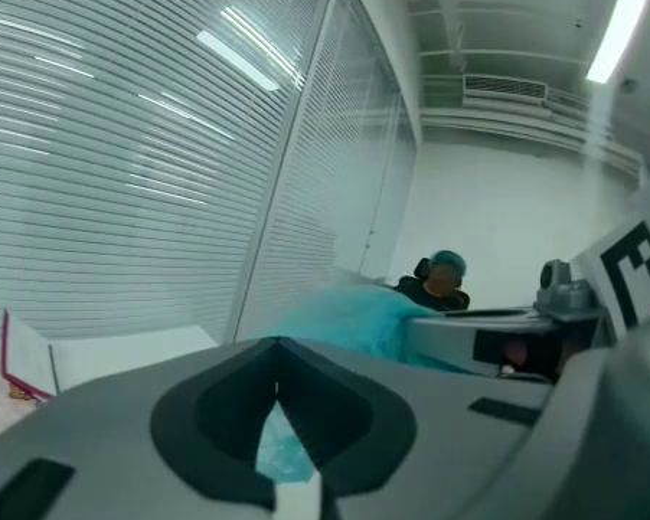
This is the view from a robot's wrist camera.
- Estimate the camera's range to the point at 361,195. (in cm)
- Roughly 126.0 cm.
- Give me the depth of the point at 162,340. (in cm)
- It's 38.6 cm away.
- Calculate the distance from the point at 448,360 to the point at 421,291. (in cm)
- They're about 142.1 cm apart.
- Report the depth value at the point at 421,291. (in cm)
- 142.5 cm.
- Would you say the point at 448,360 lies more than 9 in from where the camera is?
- no
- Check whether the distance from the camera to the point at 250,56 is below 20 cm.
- no
